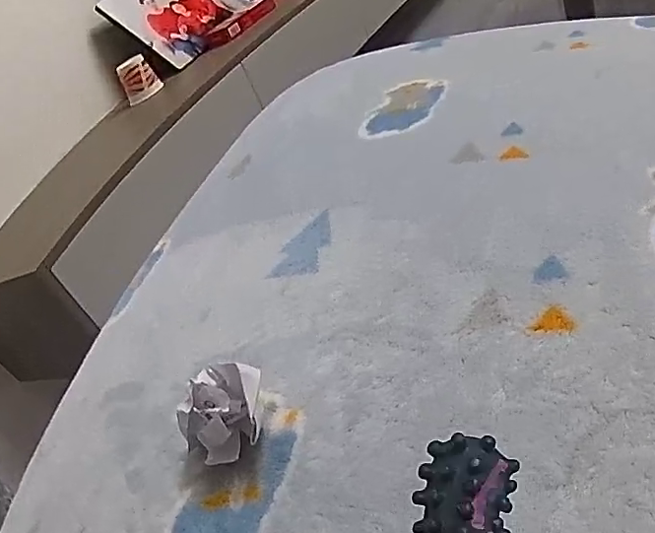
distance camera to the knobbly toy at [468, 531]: 10.6 cm
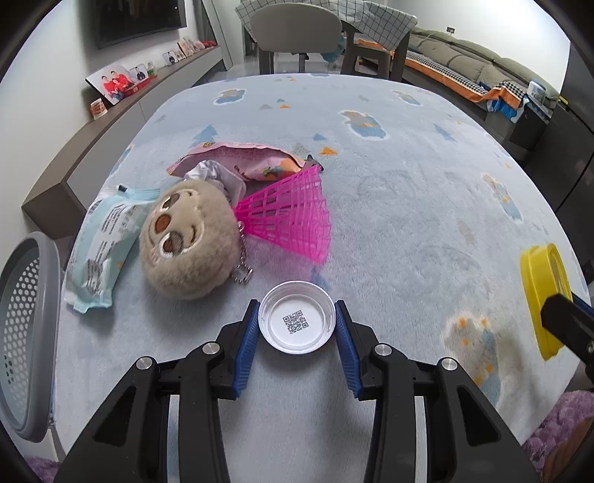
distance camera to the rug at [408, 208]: 17.7 cm
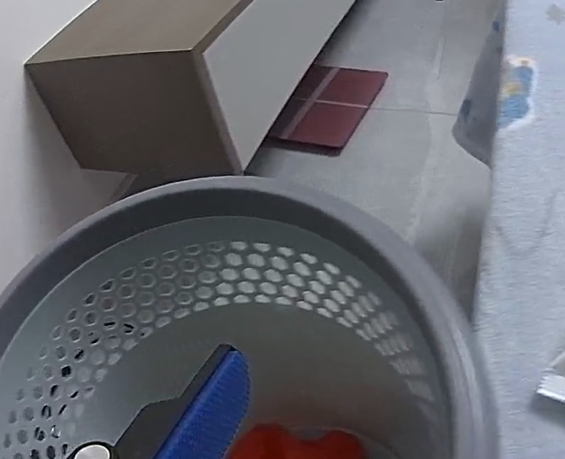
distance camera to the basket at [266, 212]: 26.4 cm
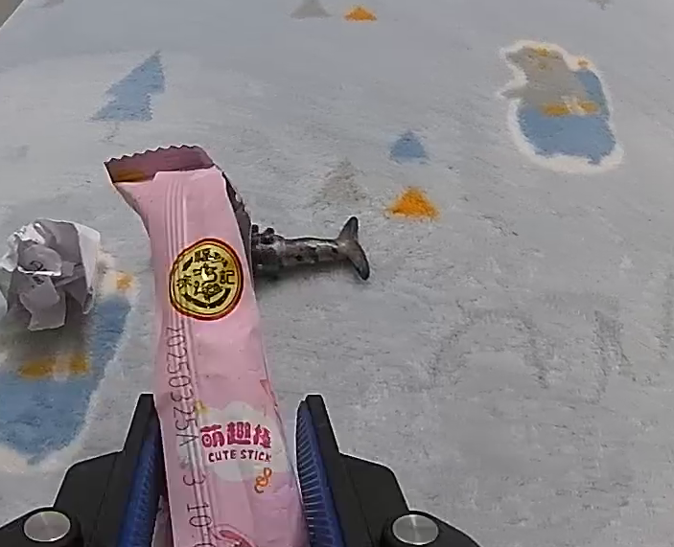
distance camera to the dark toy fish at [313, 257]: 20.3 cm
